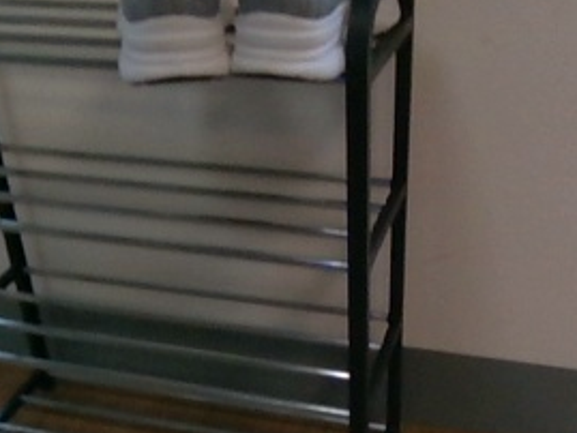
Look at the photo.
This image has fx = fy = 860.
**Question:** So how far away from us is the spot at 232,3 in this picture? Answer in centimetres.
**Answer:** 79.4 centimeters

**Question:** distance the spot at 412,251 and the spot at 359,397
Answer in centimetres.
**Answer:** 19.6 centimeters

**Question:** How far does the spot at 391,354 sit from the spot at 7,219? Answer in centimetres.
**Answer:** 47.3 centimeters

